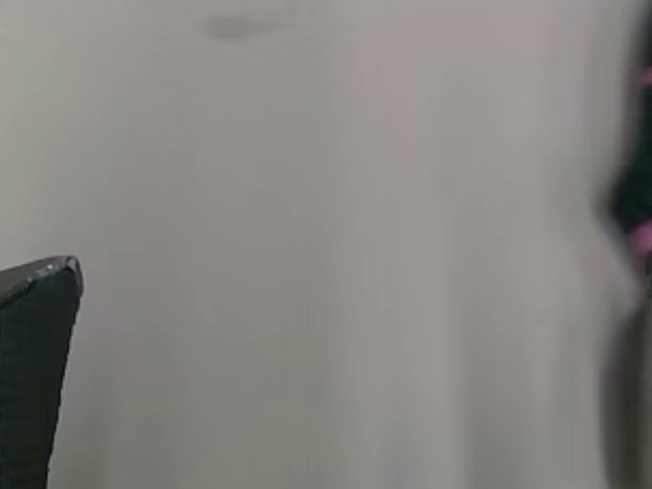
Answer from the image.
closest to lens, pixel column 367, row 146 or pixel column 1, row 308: Pixel column 1, row 308.
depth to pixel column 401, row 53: 20.6 cm.
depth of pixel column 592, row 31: 20.9 cm.
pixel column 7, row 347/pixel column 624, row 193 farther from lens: Pixel column 624, row 193.
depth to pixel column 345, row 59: 20.5 cm.
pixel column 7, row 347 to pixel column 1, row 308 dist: 0.4 cm.
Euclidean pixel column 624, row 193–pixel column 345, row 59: 7.1 cm.
